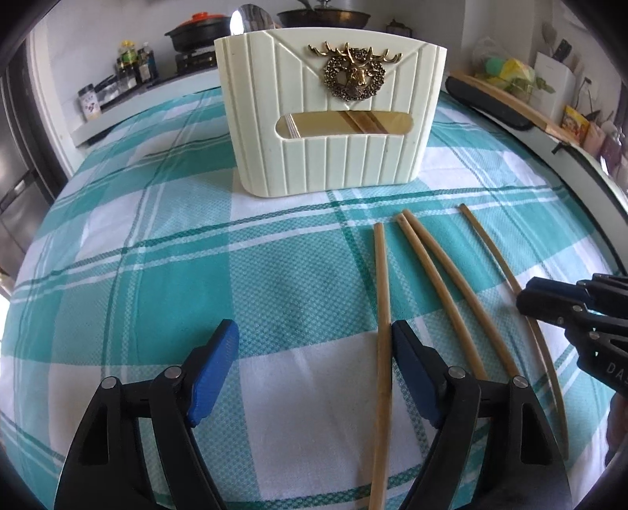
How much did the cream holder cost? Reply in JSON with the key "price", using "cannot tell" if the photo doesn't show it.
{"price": "cannot tell"}
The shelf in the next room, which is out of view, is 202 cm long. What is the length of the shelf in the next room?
202 cm
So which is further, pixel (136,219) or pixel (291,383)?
Pixel (136,219) lies farther out.
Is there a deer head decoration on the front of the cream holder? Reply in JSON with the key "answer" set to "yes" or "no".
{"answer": "yes"}
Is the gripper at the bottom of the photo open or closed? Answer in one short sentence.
The gripper is open.
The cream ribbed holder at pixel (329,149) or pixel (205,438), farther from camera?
That would be the cream ribbed holder at pixel (329,149).
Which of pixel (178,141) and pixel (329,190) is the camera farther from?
My answer is pixel (178,141).
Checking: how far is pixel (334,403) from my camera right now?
Roughly 9.1 cm.
